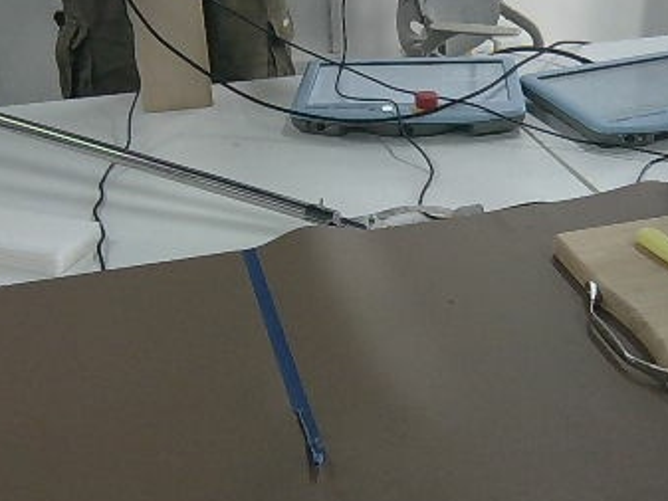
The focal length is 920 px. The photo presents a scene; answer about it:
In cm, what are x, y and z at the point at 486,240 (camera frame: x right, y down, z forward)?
(11.6, -0.8, 69.4)

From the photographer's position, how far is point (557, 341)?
576mm

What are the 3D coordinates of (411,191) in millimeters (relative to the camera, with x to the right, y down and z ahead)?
(85, -66, 1012)

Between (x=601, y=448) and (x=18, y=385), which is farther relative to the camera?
(x=18, y=385)

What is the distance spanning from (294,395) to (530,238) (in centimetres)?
24.7

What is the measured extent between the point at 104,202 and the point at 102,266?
143mm

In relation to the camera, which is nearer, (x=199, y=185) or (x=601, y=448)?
(x=601, y=448)

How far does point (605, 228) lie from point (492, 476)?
0.259m

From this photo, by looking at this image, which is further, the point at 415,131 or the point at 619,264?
the point at 415,131

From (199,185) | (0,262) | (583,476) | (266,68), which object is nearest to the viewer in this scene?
(583,476)

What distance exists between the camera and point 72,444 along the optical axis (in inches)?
20.37

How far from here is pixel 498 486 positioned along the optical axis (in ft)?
1.545

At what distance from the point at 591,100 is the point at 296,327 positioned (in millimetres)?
695

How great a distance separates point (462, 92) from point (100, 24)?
736mm

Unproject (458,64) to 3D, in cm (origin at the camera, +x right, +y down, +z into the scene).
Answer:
(17.5, -26.2, 128.2)

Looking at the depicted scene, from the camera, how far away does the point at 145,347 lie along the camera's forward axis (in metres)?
0.595

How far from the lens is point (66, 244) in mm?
905

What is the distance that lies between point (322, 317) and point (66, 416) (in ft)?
0.559

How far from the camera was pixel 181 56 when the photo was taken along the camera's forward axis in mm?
1219

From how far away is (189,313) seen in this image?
627 millimetres

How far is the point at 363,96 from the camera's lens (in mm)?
1191

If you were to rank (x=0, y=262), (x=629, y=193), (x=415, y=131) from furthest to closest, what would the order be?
(x=415, y=131)
(x=0, y=262)
(x=629, y=193)

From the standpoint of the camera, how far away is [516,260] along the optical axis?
0.666m
